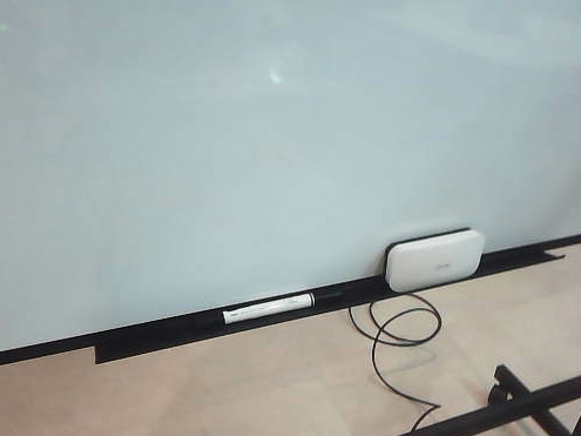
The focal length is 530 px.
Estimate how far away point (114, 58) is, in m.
0.423
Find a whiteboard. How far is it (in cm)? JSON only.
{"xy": [141, 152], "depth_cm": 47.3}
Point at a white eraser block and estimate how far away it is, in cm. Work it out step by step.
Pixel: (444, 257)
Edges: (430, 236), (440, 283)
Apparent size = sqrt((440 - 430)^2 + (283 - 236)^2) = 48 px
Physical size: about 6.2 cm
Depth = focal length * physical size / apparent size = 530 * 6.2 / 48 = 68.5 cm
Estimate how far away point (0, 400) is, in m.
1.384
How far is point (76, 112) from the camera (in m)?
0.435
